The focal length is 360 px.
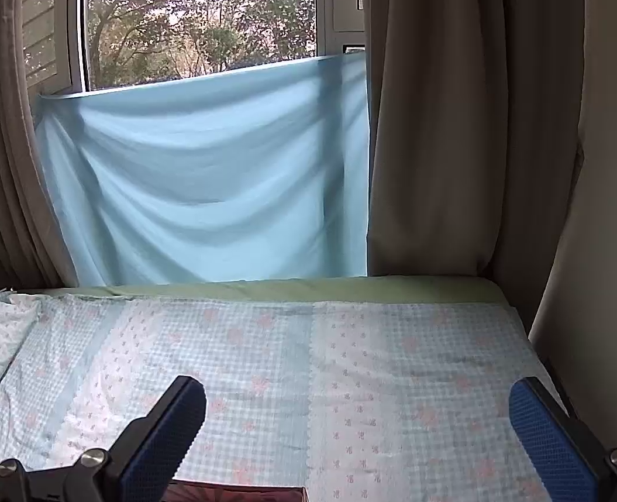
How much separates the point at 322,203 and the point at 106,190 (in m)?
0.823

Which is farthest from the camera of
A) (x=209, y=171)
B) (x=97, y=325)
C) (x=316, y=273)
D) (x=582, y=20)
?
(x=316, y=273)

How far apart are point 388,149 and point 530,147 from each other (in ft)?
1.255

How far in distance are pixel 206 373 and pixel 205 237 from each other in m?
0.605

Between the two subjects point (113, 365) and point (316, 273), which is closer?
point (113, 365)

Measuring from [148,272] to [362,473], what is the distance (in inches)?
45.80

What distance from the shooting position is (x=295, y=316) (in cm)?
91.9

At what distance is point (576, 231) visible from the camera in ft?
2.524

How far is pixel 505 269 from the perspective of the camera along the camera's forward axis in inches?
37.95

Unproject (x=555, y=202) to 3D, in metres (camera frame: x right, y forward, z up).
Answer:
(0.665, 0.805, 0.146)

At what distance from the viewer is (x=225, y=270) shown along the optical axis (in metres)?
1.339

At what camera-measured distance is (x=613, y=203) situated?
1.989 ft

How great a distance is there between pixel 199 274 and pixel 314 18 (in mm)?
996

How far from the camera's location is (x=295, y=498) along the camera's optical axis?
0.463 metres

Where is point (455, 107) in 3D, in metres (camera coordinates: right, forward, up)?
(0.334, 0.750, 0.345)

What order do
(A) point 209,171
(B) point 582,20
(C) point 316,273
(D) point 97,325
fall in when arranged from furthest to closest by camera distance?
1. (C) point 316,273
2. (A) point 209,171
3. (D) point 97,325
4. (B) point 582,20

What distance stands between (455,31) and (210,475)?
105.3 cm

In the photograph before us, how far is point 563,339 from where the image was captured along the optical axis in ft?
2.669

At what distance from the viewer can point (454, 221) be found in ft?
2.978

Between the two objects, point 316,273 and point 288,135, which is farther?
point 316,273

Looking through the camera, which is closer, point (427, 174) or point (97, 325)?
point (427, 174)

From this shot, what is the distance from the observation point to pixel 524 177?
2.711 ft

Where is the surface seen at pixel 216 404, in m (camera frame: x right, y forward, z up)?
(-0.207, 0.706, -0.323)
